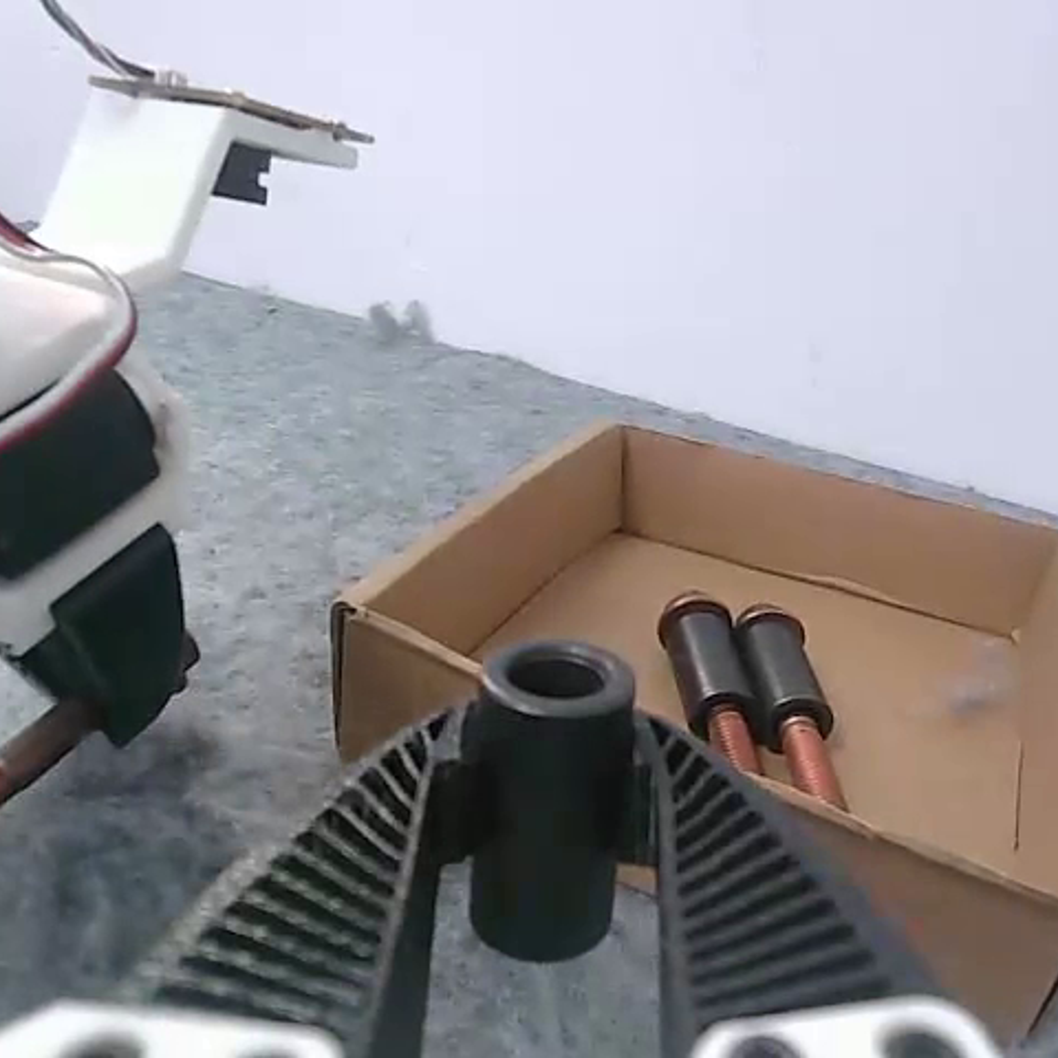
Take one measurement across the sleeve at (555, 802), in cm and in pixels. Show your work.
True size ≈ 3.9 cm
Edges: (555, 640), (555, 959)
Size in the image = 959 - 640 = 319 px
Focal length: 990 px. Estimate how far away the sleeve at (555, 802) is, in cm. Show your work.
Distance = focal length · true size / size in the image = 990 · 3.9 / 319 = 12.1 cm
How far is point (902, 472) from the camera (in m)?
0.440
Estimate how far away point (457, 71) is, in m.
0.476
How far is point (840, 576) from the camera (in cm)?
31.9
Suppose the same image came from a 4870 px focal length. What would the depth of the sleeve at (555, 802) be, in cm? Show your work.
Distance = focal length · true size / size in the image = 4870 · 3.9 / 319 = 59.5 cm
